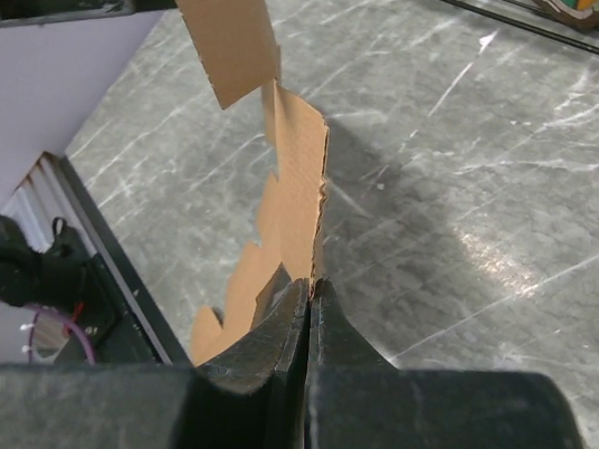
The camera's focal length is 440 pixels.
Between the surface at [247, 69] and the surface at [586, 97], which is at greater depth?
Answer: surface at [586, 97]
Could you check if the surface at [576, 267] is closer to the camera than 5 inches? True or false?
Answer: false
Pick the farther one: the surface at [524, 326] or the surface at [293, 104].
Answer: surface at [524, 326]
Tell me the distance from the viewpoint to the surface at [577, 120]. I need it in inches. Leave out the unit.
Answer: 12.7
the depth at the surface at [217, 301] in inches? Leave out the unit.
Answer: 18.0
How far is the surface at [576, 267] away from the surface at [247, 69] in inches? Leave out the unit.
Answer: 10.0
